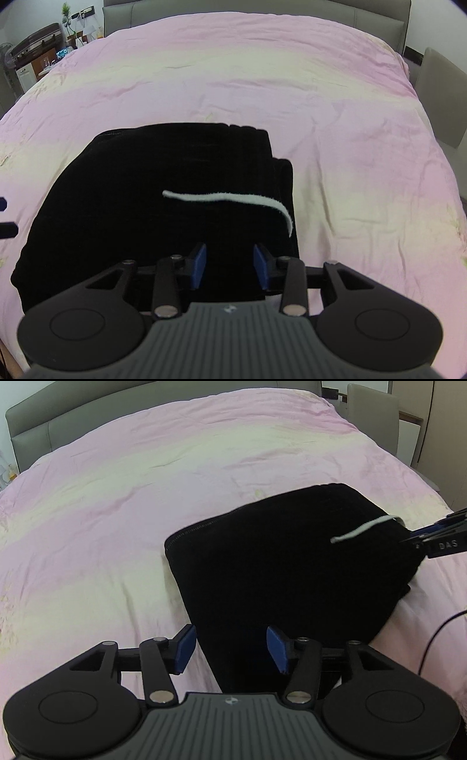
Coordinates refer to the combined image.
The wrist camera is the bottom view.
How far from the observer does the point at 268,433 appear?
0.648 meters

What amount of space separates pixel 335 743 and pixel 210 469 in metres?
0.574

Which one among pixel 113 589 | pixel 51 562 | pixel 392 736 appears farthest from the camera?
pixel 51 562

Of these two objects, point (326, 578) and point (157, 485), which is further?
point (157, 485)

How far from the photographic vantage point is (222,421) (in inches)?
27.34

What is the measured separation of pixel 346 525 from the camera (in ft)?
0.898

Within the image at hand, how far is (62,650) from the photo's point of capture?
25.1cm

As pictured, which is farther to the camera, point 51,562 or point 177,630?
point 51,562

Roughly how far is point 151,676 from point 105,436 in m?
0.913

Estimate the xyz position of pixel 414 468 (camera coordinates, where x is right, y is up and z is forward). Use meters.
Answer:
(1.430, 0.810, 1.275)

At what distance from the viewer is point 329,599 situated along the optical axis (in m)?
0.225

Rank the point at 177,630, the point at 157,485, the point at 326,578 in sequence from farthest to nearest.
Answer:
the point at 157,485, the point at 177,630, the point at 326,578

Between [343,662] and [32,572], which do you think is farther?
[32,572]

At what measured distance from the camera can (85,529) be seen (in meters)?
0.432

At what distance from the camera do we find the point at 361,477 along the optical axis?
1.566ft

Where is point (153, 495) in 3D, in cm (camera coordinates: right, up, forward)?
(-18.3, 17.1, 48.4)

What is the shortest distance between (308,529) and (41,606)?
44.6cm

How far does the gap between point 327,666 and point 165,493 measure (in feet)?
1.608

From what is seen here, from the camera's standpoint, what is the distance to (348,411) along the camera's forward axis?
89.2cm

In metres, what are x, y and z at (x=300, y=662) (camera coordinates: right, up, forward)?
(0.026, -0.035, 0.081)

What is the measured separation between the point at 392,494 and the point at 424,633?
14.76 inches

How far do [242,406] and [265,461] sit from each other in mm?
409

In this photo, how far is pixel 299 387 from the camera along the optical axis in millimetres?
963
